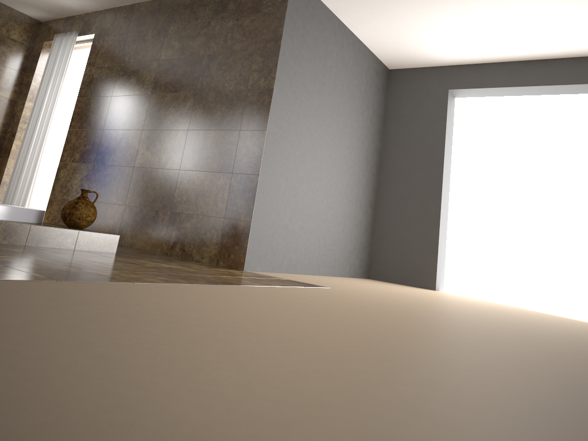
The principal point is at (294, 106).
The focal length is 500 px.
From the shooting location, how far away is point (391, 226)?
556cm

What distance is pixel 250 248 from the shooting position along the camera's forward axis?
3724 millimetres

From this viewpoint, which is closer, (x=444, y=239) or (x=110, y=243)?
(x=110, y=243)

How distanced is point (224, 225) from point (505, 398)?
10.0 ft

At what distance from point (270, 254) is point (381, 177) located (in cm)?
225

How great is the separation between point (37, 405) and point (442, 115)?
214 inches

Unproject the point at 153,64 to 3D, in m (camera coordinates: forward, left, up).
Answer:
(4.93, 1.39, 0.41)

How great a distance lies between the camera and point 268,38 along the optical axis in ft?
13.9

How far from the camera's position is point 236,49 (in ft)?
14.4

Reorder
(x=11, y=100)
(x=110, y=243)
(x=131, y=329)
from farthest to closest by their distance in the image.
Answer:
(x=11, y=100) → (x=110, y=243) → (x=131, y=329)

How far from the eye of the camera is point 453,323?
2.23 meters

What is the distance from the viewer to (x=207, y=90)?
442cm

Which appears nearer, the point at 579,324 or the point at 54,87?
the point at 579,324

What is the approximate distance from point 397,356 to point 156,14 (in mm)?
4540

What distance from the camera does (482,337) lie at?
6.17ft

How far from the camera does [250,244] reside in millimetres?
3731

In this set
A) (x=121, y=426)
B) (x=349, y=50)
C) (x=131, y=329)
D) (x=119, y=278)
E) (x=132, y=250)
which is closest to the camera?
(x=121, y=426)

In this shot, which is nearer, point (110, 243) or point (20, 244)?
point (20, 244)

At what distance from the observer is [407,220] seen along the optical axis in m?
5.50

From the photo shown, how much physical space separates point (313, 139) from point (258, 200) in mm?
967

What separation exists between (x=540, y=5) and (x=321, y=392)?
422 centimetres

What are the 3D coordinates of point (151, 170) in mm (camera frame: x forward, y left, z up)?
(4481, 1289, -582)

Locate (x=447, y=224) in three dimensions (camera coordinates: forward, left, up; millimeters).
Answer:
(5530, -1705, -1313)
